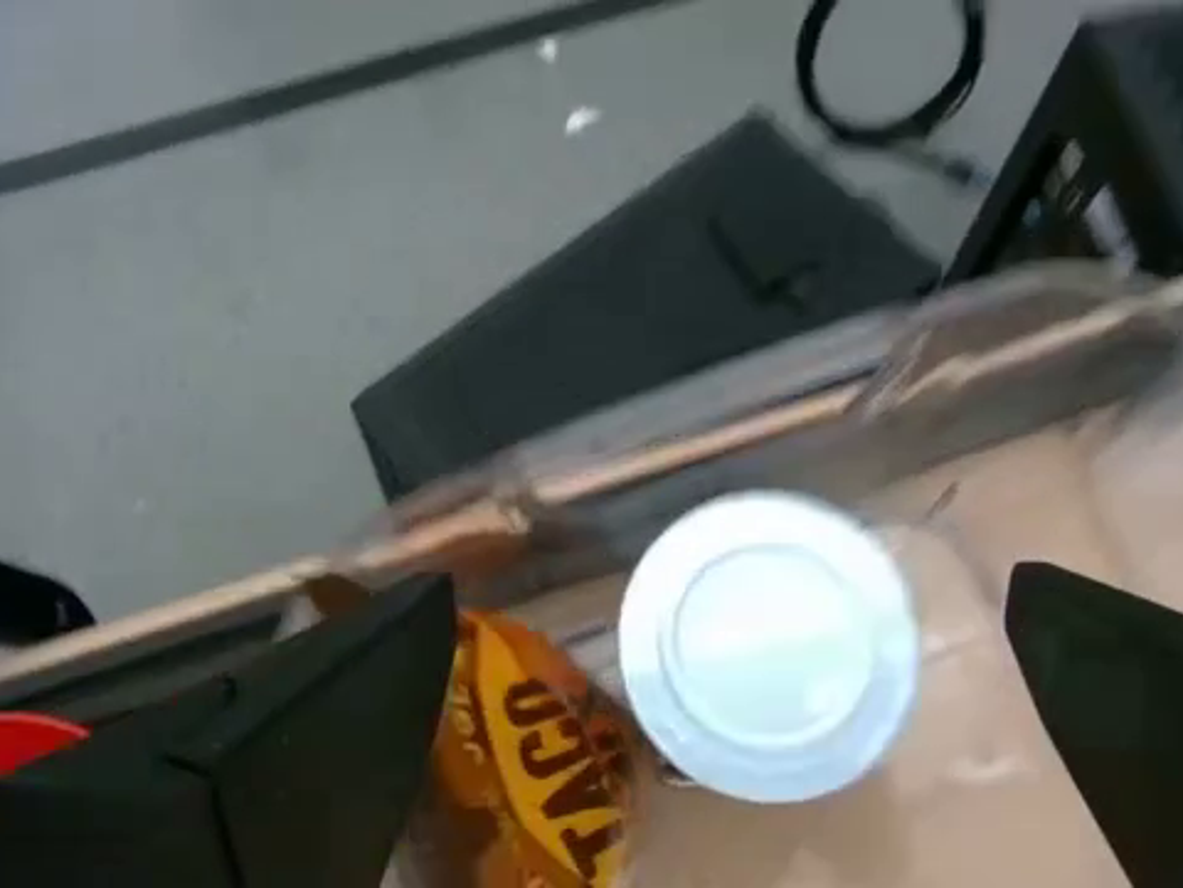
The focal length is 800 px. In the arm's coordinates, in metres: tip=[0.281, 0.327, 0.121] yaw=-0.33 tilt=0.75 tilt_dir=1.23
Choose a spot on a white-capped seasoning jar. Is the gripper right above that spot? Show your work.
White-capped seasoning jar: at (770, 647)
Spot straight below the gripper: (719, 610)
Offset right in the picture ≈ 0.008 m
Offset up in the picture ≈ -0.006 m
Picture right, in the arm's axes = (cos(yaw), sin(yaw)) = (cos(-0.33), sin(-0.33)) = (0.946, -0.324)
Picture up, in the arm's axes = (-sin(yaw), cos(yaw)) = (0.324, 0.946)
Move = offset right * picture right + offset up * picture up = 0.008 * (0.946, -0.324) + (-0.006) * (0.324, 0.946) = (0.006, -0.008) m
Target = tip + move = (0.281, 0.327) + (0.006, -0.008) = (0.287, 0.319) m
Distance to move = sqrt(0.006^2 + (-0.008)^2) = 0.010 m
Lined up (within 0.02 m)? 0.010 < 0.02, so yes
